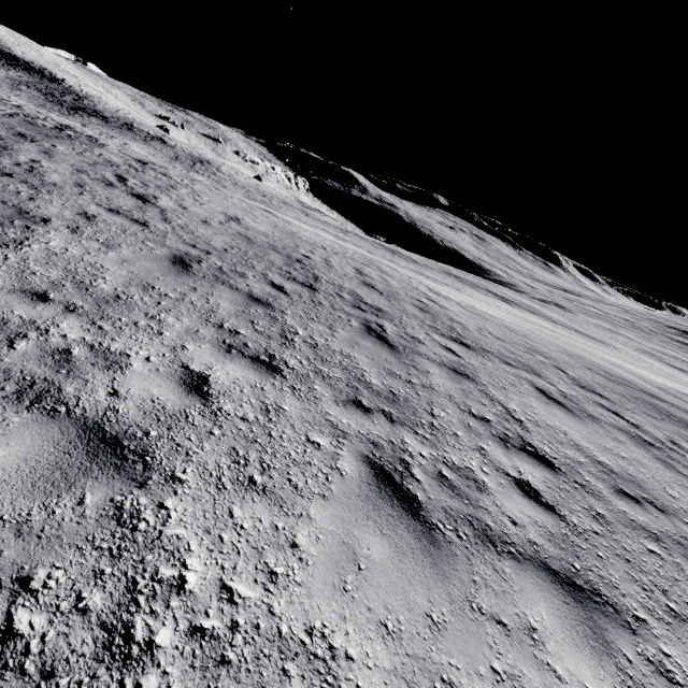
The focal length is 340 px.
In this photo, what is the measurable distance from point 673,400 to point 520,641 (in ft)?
46.4

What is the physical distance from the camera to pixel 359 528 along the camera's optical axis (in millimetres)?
2803

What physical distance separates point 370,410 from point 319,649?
275 centimetres

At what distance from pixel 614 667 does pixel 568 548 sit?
3.45ft

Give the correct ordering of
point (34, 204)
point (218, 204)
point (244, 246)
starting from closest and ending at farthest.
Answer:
1. point (34, 204)
2. point (244, 246)
3. point (218, 204)

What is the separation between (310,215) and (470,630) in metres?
56.5

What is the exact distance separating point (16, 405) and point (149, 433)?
97 centimetres

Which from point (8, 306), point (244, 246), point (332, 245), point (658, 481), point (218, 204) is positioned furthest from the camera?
point (332, 245)

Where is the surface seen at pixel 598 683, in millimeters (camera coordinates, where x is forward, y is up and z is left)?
(2373, -2340, -1754)

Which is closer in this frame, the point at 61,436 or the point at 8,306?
the point at 61,436

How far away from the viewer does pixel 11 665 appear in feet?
4.92

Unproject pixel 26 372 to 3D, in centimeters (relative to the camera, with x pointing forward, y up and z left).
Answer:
(300, -25, 277)

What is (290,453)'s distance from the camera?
3.29 m

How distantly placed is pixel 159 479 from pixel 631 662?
381cm

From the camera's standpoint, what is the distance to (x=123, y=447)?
268cm

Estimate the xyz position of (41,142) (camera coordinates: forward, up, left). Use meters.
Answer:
(11.28, 6.61, 9.92)

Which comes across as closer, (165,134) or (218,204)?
(218,204)

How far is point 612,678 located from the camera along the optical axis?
244 cm

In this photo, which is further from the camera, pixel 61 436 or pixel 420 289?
pixel 420 289

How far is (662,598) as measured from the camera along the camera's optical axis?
3.34 m

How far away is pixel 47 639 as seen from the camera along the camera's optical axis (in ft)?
5.29

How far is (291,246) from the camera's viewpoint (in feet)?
38.7

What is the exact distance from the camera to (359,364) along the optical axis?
559cm
